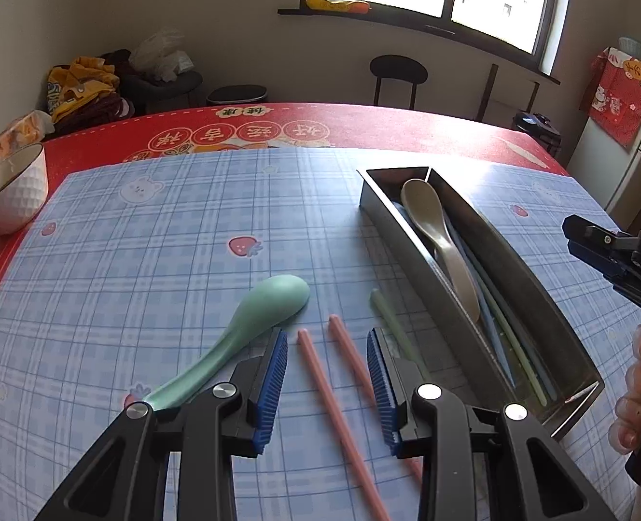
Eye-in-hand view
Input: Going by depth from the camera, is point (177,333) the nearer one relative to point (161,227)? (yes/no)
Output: yes
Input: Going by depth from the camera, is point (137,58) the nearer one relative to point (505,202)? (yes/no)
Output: no
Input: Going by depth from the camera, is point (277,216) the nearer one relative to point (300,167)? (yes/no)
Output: yes
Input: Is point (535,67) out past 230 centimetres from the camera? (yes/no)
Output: no
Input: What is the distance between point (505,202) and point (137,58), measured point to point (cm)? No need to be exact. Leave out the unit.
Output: 116
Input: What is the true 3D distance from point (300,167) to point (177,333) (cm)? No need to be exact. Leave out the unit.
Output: 24
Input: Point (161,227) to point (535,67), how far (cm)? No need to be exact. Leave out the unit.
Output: 195
